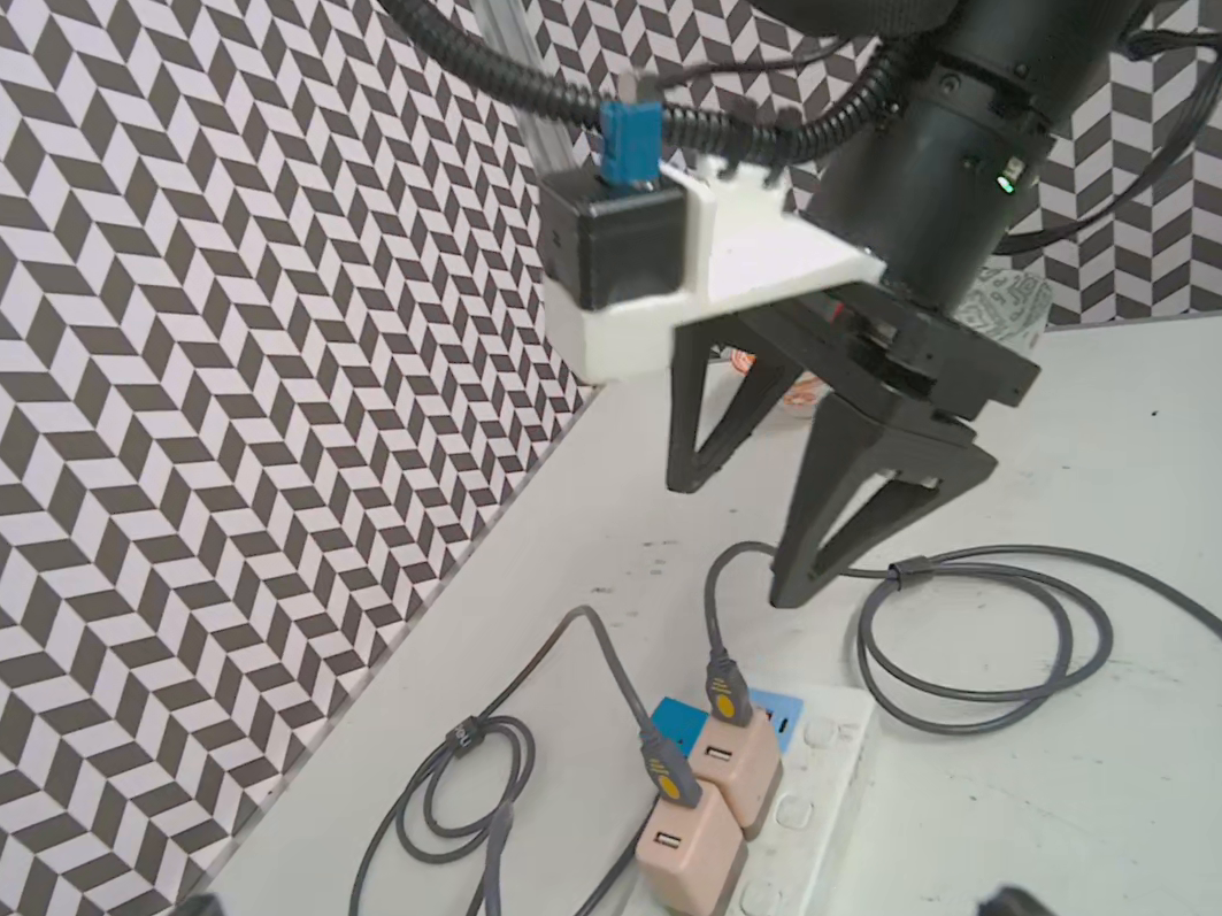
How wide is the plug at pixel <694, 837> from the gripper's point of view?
Roughly 4.6 centimeters.

